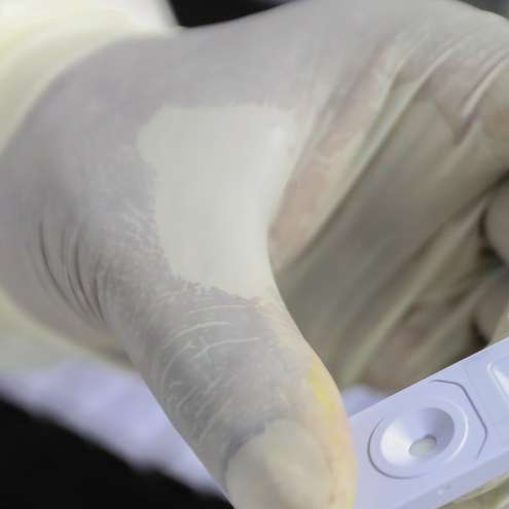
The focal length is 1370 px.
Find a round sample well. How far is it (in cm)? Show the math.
Pixel: (417, 440)
Endpoints: (372, 459), (465, 421)
Span in pixels = √((465 - 372)² + (459 - 421)²) = 100 px
True span ≈ 1.5 cm
Distance from the camera = focal length · true span / span in pixels = 1370 · 1.5 / 100 = 20.6 cm
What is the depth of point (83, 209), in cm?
22.8
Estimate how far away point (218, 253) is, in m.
0.22
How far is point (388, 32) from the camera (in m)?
0.25
